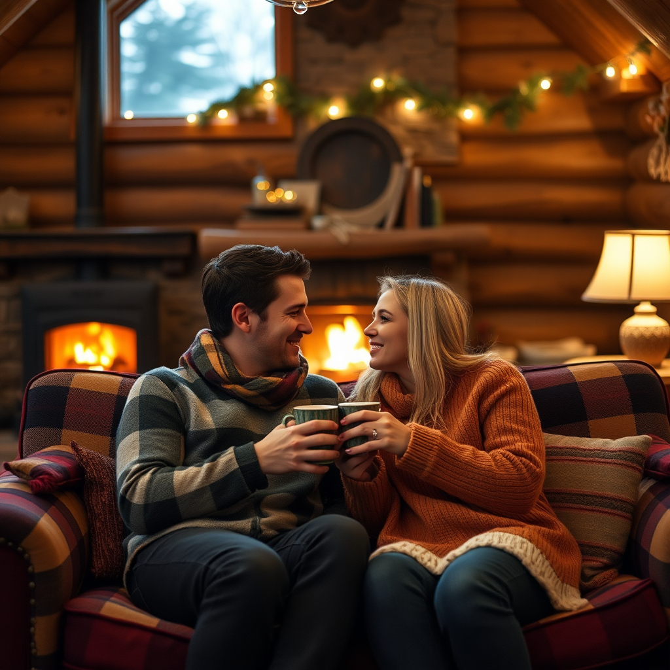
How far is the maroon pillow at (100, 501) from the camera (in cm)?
184.9
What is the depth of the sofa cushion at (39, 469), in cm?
179.1
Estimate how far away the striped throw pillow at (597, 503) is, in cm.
192.2
